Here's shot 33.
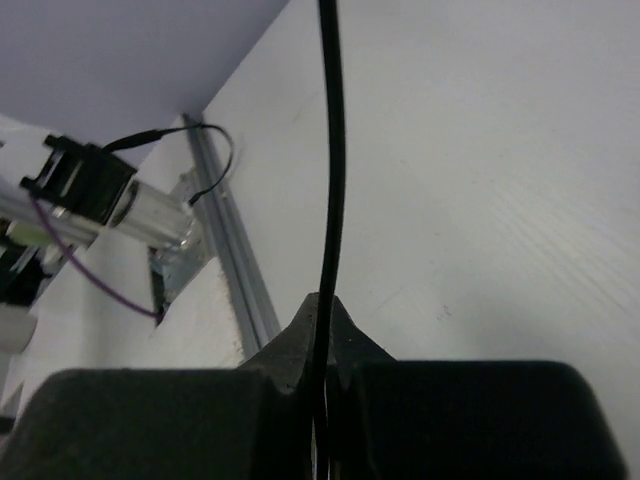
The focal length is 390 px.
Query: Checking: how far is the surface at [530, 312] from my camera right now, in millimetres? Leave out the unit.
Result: 206
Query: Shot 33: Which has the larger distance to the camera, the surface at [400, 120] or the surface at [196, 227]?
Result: surface at [196, 227]
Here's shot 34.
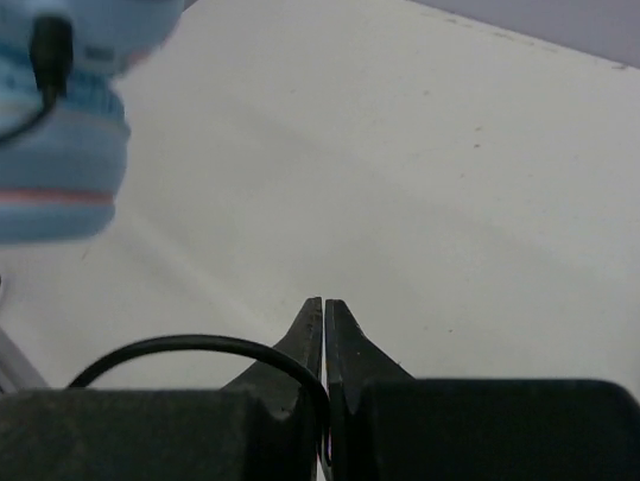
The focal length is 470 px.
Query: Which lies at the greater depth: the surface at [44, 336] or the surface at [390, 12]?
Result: surface at [390, 12]
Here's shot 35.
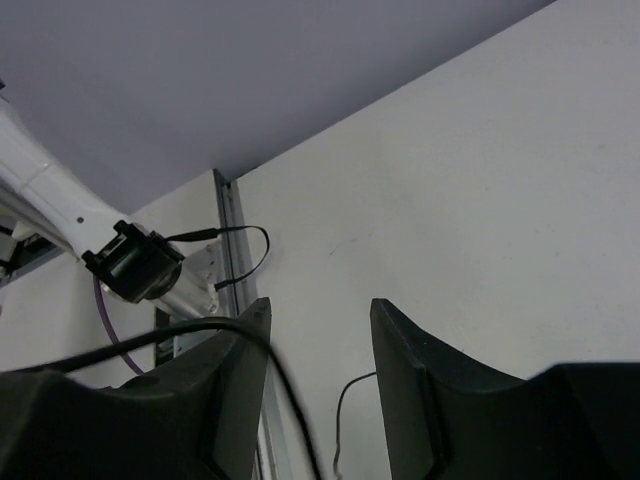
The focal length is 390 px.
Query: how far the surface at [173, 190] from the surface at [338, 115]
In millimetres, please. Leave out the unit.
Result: 346
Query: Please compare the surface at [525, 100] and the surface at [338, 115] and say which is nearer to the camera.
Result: surface at [525, 100]
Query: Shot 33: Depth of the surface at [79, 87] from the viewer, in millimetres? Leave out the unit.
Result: 620
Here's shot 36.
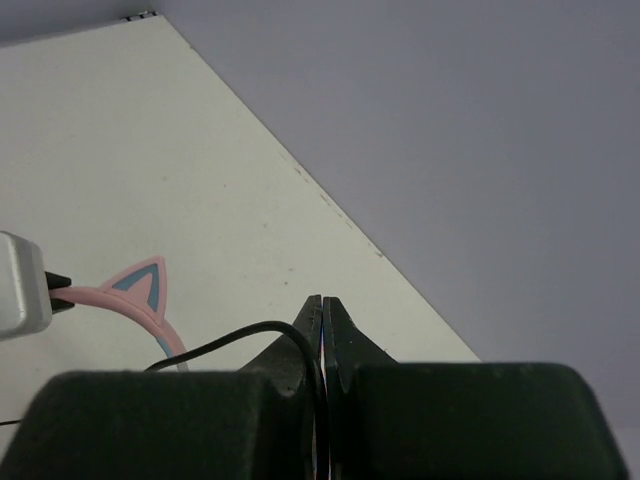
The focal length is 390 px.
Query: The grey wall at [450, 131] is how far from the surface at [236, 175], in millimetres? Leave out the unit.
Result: 370
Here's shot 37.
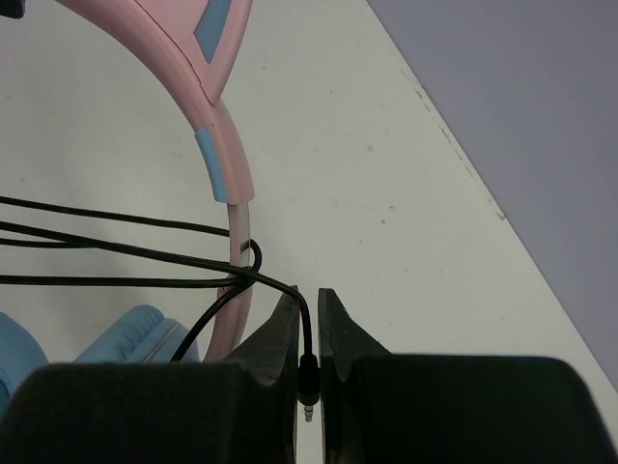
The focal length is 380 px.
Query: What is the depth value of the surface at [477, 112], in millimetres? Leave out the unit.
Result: 561
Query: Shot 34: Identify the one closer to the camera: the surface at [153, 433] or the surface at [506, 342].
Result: surface at [153, 433]
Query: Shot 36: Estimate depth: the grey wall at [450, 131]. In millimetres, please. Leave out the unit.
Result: 577
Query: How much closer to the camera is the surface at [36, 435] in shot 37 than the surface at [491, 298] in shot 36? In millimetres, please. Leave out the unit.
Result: 670
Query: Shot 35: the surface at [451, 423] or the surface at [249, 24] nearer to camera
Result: surface at [451, 423]
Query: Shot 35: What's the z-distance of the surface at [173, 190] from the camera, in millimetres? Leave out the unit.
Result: 756
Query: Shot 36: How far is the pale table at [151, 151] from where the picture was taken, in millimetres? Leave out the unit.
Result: 647
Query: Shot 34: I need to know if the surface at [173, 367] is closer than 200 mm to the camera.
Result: No
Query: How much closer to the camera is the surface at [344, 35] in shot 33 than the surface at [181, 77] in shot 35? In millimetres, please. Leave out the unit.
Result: 159
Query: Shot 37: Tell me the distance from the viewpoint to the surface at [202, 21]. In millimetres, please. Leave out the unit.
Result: 104
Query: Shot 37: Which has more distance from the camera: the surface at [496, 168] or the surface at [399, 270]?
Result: surface at [496, 168]
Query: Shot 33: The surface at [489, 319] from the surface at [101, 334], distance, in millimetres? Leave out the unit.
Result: 533
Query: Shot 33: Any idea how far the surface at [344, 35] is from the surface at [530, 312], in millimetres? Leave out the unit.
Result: 383
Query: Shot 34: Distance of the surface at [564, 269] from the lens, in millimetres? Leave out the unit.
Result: 449
